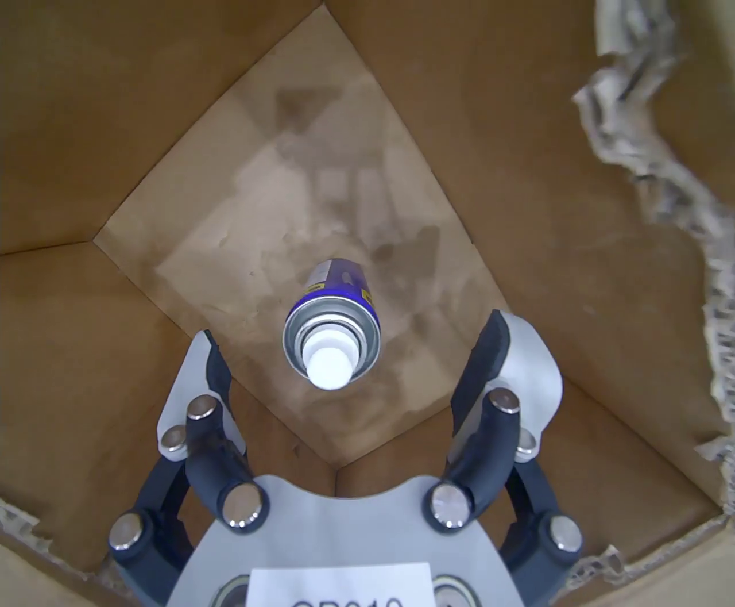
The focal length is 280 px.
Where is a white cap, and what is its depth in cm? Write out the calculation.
Location: (330, 353)
Opposite edges: (316, 385), (343, 326)
Apparent size = sqrt((343 - 316)^2 + (385 - 326)^2) = 65 px
True size: about 2.4 cm
Distance = focal length * true size / apparent size = 280 * 2.4 / 65 = 10.3 cm
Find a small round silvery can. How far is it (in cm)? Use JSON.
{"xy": [333, 327], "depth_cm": 11.1}
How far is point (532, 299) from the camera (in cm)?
17.0
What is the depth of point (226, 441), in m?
0.075
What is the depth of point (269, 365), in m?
0.235
